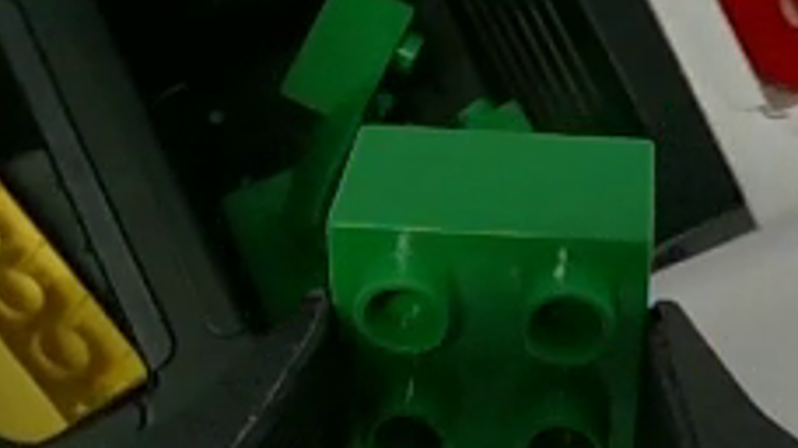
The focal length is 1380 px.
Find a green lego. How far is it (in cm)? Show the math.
Position in the image: (488, 253)
Opposite edges: (332, 293), (646, 314)
Apparent span = sqrt((646 - 332)^2 + (314 - 293)^2) = 315 px
Real span ≈ 3.1 cm
Depth = focal length * real span / apparent span = 1380 * 3.1 / 315 = 13.6 cm
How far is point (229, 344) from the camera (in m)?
0.22
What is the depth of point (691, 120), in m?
0.24
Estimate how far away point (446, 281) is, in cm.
13.4
